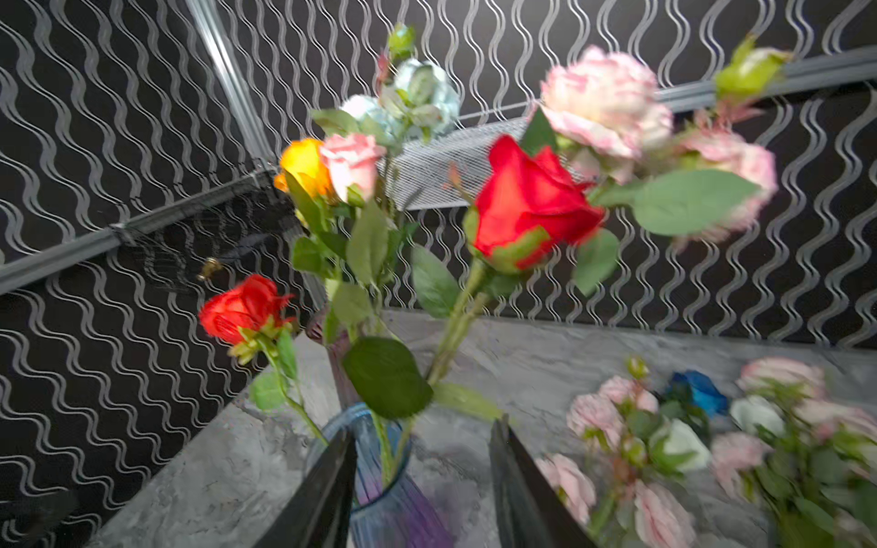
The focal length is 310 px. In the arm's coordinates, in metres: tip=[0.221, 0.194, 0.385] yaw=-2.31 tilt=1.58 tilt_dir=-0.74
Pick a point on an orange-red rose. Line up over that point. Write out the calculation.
Orange-red rose: at (251, 303)
Going straight down, the gripper lands: below the image
Offset right in the image ≈ -0.182 m
Offset up in the image ≈ 0.187 m
Image right, in the arm's axes = (cos(yaw), sin(yaw)) = (cos(-2.31), sin(-2.31)) = (-0.674, -0.739)
Image up, in the arm's axes = (-sin(yaw), cos(yaw)) = (0.739, -0.674)
Move = offset right × image right + offset up × image up = -0.182 × (-0.674, -0.739) + 0.187 × (0.739, -0.674) = (0.261, 0.008) m
New position = tip + move = (0.221, 0.194) + (0.261, 0.008) = (0.482, 0.202) m
Length of the move = √(0.261² + 0.008²) = 0.261 m
Lined up already (within 0.02 m)? 0.261 ≥ 0.02, so no
